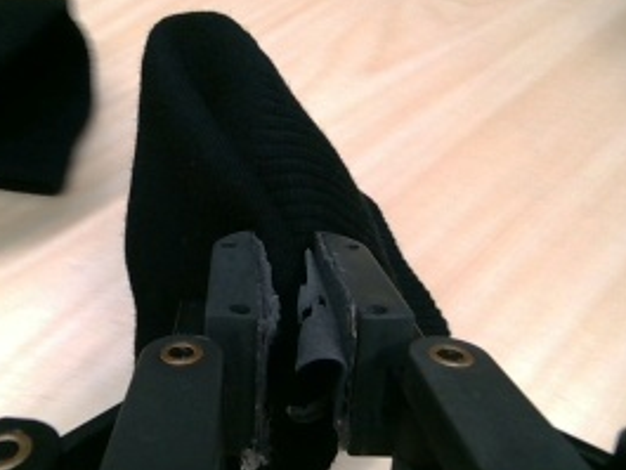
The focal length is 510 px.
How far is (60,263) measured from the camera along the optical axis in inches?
6.90

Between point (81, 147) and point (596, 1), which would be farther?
point (596, 1)

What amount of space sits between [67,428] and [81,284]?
1.95 inches

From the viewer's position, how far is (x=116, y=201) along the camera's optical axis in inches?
7.57

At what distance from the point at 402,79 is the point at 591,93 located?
0.310 ft

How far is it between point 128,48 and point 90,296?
0.419ft

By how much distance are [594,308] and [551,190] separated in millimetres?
54

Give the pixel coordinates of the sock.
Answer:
(237, 157)

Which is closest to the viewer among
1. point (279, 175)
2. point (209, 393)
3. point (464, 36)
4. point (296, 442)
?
point (209, 393)

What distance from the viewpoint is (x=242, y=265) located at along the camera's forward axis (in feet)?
0.288

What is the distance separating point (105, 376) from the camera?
0.159 metres

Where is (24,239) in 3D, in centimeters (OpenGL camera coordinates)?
(-10.7, -0.2, -17.7)

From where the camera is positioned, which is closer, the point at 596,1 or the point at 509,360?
the point at 509,360

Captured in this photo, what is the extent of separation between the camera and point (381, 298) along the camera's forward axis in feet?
0.264

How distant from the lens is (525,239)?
21.9cm

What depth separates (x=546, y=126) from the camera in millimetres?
255

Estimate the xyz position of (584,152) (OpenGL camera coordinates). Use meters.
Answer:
(0.121, 0.037, -0.251)

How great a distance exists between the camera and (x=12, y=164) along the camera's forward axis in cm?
18.4
